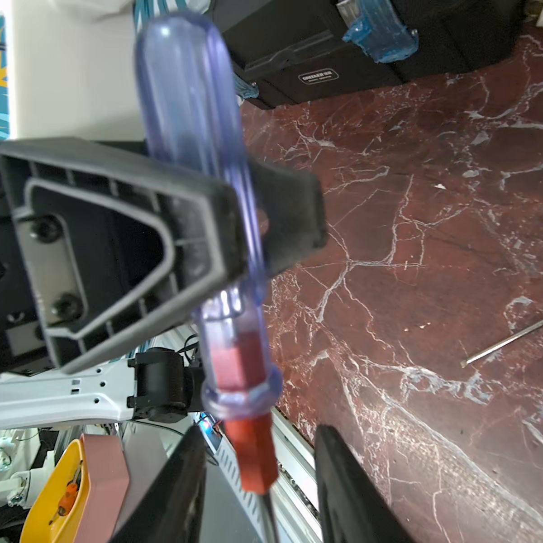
Are my fingertips within 20 cm of the black toolbox at pixel [292, 55]? nope
